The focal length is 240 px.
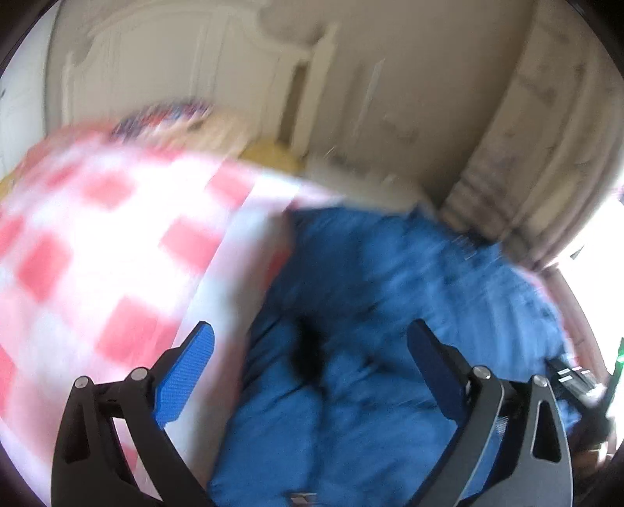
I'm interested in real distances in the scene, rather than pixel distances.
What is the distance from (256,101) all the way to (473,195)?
2.828 feet

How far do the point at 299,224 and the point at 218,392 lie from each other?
17.3cm

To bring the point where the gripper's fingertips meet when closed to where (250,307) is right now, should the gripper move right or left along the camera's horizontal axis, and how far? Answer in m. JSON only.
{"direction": "left", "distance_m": 0.053}

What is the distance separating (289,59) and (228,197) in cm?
72.9

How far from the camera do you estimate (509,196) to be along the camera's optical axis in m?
0.604

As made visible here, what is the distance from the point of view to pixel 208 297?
190 millimetres

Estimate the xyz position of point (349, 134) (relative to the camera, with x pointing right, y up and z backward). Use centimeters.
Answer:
(14.7, 48.6, -86.0)

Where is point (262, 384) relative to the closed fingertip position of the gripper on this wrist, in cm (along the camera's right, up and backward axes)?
(-3.2, -4.8, -0.9)

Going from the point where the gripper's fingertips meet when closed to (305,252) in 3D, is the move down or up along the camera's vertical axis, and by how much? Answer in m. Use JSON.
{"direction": "up", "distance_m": 0.039}

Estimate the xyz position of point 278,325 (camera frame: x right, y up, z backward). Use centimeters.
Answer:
(-2.5, -5.0, -17.3)

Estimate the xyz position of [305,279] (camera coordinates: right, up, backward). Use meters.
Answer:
(-0.005, -0.017, -0.186)

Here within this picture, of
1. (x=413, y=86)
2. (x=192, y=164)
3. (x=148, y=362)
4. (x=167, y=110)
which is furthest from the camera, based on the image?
(x=413, y=86)

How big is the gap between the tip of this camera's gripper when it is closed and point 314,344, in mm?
44

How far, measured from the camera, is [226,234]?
247mm

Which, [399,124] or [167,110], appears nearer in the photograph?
[167,110]

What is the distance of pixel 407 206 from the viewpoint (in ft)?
2.536

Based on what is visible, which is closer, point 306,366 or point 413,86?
point 306,366

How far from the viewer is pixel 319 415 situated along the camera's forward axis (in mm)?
133

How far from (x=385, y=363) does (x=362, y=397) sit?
2.9 centimetres

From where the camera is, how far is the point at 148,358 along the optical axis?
0.133 meters

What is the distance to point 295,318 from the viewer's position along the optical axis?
174 millimetres

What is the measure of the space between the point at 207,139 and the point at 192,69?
41.1 centimetres

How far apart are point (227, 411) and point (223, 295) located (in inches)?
3.89

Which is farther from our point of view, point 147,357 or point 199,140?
point 199,140

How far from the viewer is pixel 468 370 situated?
66 millimetres

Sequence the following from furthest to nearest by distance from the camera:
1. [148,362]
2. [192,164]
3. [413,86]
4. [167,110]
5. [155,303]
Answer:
[413,86]
[167,110]
[192,164]
[155,303]
[148,362]

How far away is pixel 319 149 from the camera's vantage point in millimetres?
908
